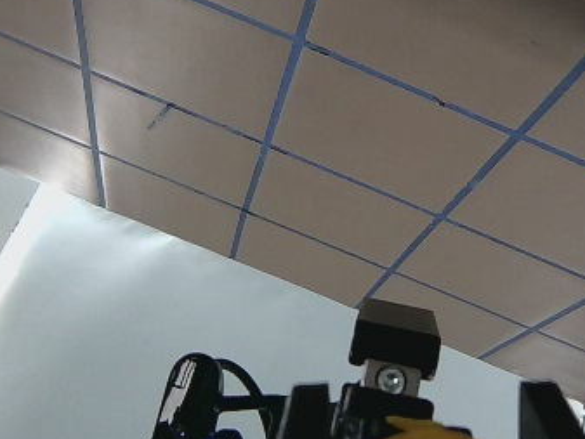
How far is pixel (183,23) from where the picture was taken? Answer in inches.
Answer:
About 32.3 in.
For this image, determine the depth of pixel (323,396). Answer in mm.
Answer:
The depth is 155 mm.
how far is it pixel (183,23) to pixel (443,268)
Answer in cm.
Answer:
~53.7 cm
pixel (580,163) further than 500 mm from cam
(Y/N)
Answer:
Y
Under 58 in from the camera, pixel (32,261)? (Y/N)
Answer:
N
